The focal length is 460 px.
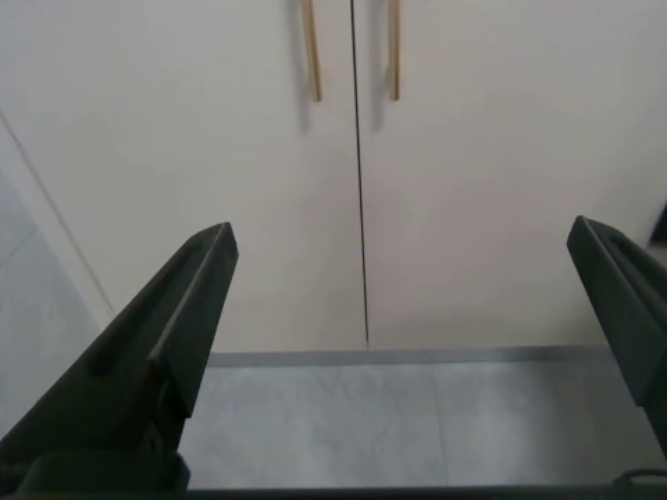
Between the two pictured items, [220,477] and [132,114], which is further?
[220,477]

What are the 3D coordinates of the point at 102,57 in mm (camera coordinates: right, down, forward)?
(-238, -199, 489)

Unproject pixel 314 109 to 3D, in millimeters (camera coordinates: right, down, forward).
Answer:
(-20, -159, 516)

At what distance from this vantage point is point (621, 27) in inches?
17.26

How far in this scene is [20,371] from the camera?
60.0 centimetres

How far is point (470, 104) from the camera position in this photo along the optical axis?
1.645ft

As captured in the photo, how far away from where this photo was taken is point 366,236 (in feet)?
2.090

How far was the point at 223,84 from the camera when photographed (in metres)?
0.502

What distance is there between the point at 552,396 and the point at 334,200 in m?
0.584

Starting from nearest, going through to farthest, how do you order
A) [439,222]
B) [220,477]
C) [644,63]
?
[644,63], [439,222], [220,477]

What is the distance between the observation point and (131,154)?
56.2 centimetres

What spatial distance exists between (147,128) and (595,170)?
54.3cm

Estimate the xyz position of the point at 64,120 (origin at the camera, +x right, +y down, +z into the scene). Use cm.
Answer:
(-30.3, -14.7, 53.7)

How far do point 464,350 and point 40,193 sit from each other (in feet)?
2.426

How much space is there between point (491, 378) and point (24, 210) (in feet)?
2.662

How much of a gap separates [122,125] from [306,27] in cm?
24.8

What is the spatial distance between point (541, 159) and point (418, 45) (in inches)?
8.25

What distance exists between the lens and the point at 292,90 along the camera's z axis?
503 millimetres

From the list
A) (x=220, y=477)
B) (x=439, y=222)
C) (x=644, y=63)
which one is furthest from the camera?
(x=220, y=477)

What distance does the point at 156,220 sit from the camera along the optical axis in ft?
2.051

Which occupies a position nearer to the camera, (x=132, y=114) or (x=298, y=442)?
(x=132, y=114)

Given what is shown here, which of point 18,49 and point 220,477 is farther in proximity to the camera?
point 220,477

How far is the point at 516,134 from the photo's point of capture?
521 millimetres
